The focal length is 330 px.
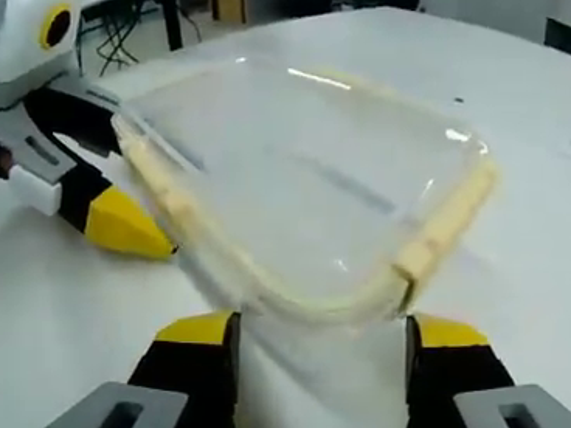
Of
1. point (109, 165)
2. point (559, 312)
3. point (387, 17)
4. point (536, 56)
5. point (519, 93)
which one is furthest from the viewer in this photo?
point (387, 17)

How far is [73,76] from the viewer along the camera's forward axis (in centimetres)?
18.4

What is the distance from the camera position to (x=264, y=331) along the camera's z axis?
141mm

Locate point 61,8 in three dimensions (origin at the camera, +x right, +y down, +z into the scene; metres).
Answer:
(-0.129, -0.107, 0.124)

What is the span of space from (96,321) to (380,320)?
0.460ft

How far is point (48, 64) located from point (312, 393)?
227mm

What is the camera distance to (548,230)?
0.159m

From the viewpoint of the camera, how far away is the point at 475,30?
2.008ft

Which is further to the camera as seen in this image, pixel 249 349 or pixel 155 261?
pixel 155 261

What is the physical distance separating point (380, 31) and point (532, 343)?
24.32 inches

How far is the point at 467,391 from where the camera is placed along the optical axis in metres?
0.064

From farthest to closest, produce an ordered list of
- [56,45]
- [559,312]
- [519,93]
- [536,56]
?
[536,56]
[519,93]
[56,45]
[559,312]

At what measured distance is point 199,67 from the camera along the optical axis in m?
0.439

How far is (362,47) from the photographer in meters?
0.460

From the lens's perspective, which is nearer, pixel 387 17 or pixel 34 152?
pixel 34 152

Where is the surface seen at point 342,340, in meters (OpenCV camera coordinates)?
(0.023, 0.055, 0.134)

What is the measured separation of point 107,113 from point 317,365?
0.652 feet

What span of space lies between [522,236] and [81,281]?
0.260 metres

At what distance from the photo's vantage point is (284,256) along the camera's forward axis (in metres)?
0.158

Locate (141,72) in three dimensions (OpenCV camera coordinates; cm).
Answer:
(-23.9, -22.2, 46.4)

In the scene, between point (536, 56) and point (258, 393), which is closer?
point (258, 393)

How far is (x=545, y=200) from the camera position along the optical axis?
177 millimetres
